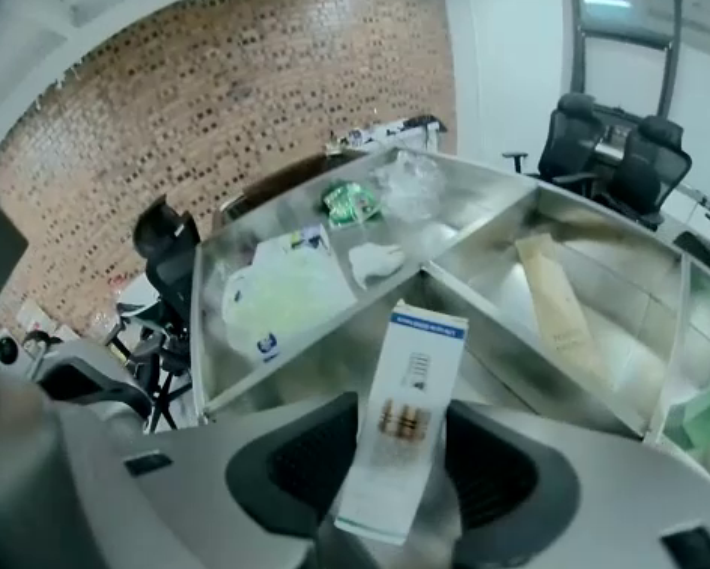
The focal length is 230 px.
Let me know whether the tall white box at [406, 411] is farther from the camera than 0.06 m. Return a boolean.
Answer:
true
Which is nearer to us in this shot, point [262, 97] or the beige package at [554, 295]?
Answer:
the beige package at [554, 295]
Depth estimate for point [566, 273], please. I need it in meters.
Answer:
0.203 m
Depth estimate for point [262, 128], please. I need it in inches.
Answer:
66.6 in
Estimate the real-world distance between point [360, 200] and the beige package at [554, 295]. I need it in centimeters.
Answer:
34.9 cm
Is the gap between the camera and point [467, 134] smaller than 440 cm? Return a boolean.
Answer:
true
